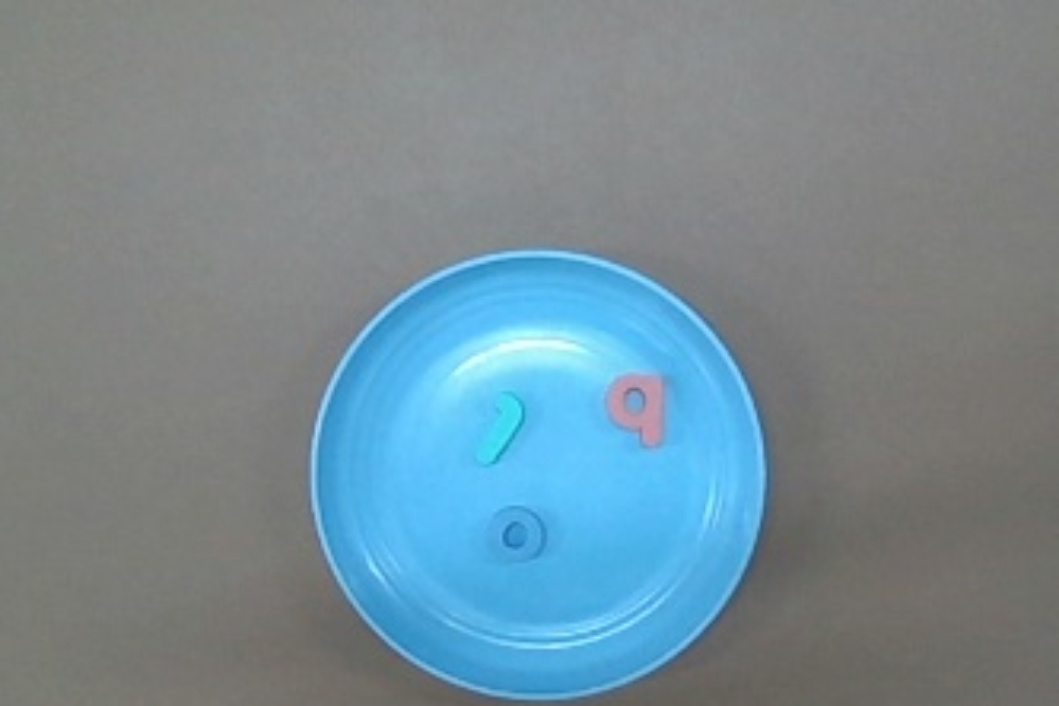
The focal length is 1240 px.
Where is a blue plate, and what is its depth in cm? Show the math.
Position in the image: (539, 472)
Opposite edges: (313, 475), (764, 475)
Size in the image = 764 - 313 = 451 px
Real size: about 19.6 cm
Depth = focal length * real size / size in the image = 1240 * 19.6 / 451 = 53.9 cm
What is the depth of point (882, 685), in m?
0.57
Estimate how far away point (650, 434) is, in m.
0.55
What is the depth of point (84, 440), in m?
0.56
